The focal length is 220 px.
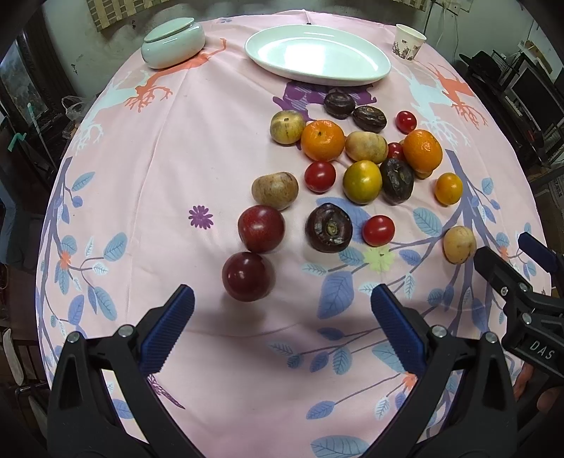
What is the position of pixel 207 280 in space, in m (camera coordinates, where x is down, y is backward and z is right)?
(0.050, -0.180, -0.067)

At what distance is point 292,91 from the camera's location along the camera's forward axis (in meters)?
0.264

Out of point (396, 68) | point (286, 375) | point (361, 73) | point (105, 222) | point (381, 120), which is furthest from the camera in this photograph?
point (396, 68)

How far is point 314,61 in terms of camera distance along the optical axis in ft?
0.975

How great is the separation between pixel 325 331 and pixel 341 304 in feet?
0.089

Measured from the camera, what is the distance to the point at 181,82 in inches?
10.89

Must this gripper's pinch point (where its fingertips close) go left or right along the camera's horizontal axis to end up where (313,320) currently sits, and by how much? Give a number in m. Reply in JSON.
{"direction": "right", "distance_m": 0.027}

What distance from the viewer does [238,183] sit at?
215mm

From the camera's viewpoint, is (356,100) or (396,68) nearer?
(356,100)

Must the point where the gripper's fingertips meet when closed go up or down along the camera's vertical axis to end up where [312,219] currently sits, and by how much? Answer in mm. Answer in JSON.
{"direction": "up", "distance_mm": 39}

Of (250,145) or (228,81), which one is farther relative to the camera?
(228,81)

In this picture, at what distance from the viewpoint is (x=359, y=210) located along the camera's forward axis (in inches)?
8.13

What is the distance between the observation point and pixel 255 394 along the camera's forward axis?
0.146 metres

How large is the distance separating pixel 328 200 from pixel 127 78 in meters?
0.482

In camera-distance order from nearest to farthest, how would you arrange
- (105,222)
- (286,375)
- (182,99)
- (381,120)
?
1. (286,375)
2. (105,222)
3. (381,120)
4. (182,99)

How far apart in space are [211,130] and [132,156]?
0.372ft

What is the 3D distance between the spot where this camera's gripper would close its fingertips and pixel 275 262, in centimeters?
5.8

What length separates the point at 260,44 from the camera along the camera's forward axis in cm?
29.8

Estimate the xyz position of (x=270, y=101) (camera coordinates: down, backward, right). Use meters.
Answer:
(-0.157, -0.246, -0.015)

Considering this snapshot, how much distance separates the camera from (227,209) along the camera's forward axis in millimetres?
205

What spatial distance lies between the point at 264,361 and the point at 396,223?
182mm

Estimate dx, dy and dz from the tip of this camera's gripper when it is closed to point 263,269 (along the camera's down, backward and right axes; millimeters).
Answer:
(0, -33, -14)

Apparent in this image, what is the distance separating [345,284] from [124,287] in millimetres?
217

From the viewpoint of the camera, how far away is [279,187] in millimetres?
175

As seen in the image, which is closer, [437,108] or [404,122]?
[404,122]

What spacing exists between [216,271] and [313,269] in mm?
86

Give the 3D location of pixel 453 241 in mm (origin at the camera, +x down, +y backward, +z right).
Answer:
(19, -174, 178)
